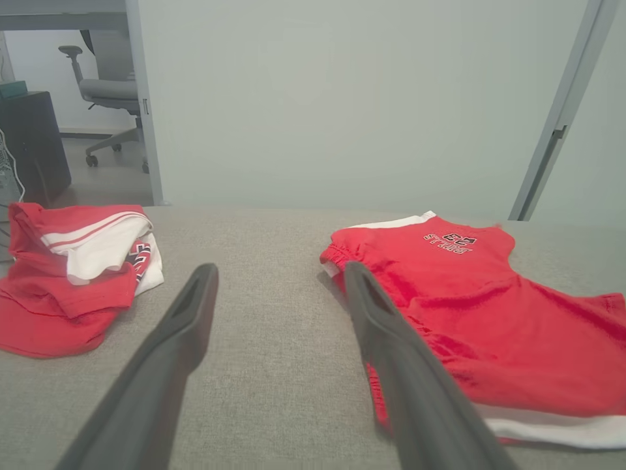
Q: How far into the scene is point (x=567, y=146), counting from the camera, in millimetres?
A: 850 mm
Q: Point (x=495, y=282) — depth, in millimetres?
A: 355 mm
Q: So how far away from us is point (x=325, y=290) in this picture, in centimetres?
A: 33.9 cm
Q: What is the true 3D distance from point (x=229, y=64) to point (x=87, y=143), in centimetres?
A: 252.4 cm
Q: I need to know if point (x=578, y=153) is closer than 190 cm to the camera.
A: yes
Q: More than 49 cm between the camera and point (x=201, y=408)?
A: no
